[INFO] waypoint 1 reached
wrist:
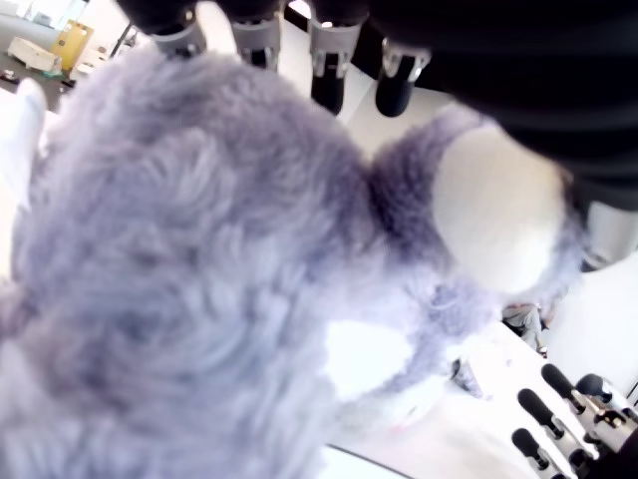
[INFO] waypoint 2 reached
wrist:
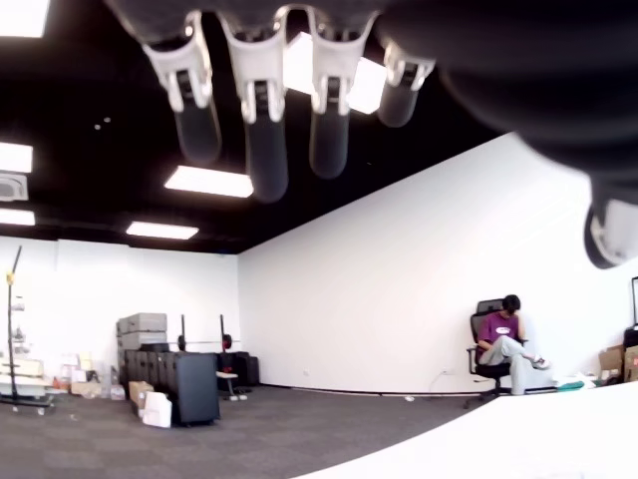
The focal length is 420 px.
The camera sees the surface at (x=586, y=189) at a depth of 3.19 metres.
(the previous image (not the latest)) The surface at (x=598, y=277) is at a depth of 3.13 metres.
